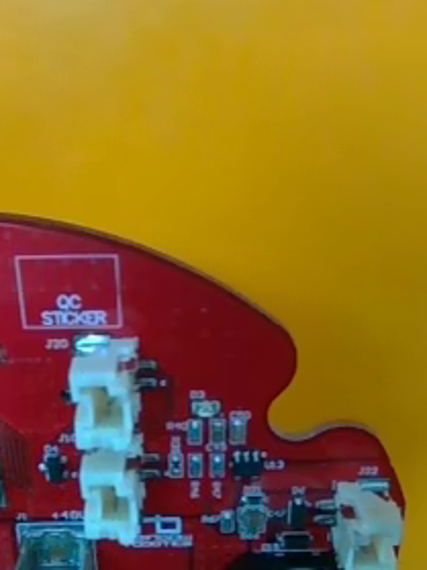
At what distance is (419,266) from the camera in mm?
126

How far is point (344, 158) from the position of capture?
122 mm

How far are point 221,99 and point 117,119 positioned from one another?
0.050 feet

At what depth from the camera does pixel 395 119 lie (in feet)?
0.40

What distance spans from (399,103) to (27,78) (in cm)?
5.3

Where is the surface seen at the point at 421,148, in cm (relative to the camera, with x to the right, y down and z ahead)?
(3.0, -1.9, 12.2)

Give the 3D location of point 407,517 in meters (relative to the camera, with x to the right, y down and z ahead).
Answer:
(0.034, 0.041, 0.138)

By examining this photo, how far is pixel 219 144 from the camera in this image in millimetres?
121

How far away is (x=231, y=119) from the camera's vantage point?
120 mm

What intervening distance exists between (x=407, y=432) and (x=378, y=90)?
0.06 metres

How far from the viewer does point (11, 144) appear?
0.12 metres

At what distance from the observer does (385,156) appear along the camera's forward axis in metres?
0.12

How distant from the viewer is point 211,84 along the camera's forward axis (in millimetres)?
119

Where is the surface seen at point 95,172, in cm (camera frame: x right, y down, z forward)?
(-1.8, -1.6, 12.2)

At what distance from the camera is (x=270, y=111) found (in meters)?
0.12

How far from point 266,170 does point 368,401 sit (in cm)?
4.1
